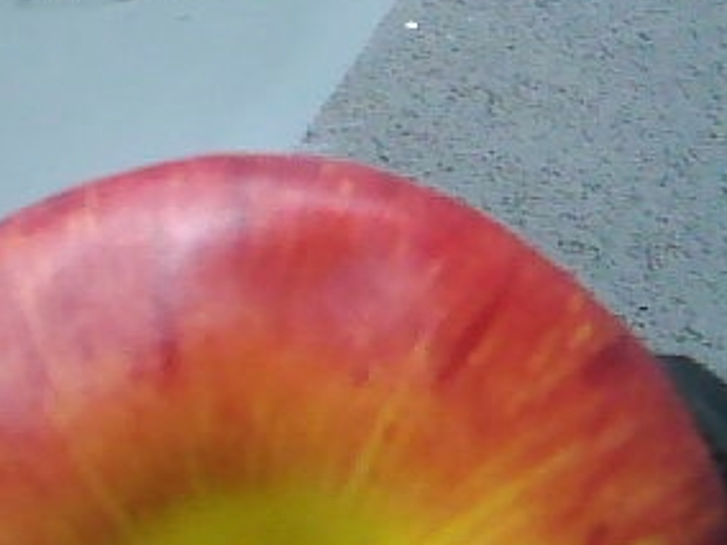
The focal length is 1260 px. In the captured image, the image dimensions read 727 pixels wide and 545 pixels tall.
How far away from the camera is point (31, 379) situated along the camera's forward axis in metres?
0.09

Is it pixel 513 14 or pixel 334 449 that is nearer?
pixel 334 449

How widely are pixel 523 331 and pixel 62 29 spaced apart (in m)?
1.84

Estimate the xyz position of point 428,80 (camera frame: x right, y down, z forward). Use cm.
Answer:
(3.5, -10.2, 66.8)

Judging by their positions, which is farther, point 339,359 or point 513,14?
point 513,14

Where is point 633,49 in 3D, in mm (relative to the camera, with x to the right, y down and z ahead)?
(151, -125, 713)

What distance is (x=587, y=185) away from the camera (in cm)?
64.1

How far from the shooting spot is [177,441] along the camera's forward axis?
8.5 cm

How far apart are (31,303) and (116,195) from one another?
1.1 centimetres

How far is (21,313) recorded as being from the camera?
0.09 meters

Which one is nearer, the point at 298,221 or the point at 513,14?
the point at 298,221

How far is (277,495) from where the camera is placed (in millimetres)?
86

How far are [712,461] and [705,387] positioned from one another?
0.042 feet

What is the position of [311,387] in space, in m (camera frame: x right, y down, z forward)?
(-0.004, 0.008, 0.087)

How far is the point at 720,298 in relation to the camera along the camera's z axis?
2.004ft

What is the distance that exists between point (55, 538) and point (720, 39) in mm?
702

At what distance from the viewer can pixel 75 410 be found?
0.09 metres

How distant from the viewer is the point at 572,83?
0.69 meters

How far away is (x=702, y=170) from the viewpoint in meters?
0.66

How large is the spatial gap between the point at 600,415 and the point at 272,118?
1735mm
